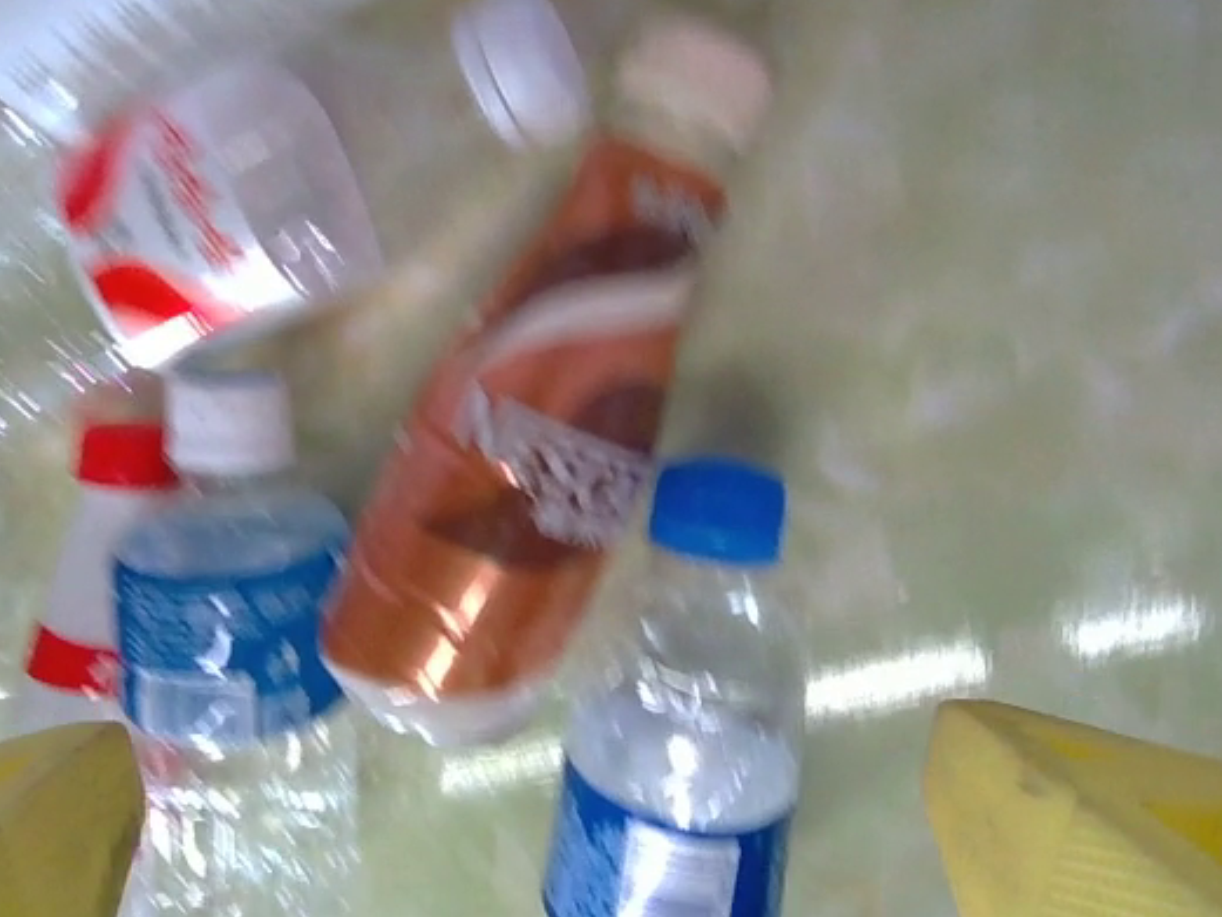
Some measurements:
- Is the blue cap located at x=718, y=507 narrow enough to fit between gripper fingers opened all the way to 1 centimeter?
= No.
- camera frame: the location of the blue-capped bottle located at x=681, y=754 relative to the blue cap located at x=718, y=507, as left/right, up/down, forward/back distances? Use cm. Count left and up and forward as positive.
= 0.9, -5.3, -0.3
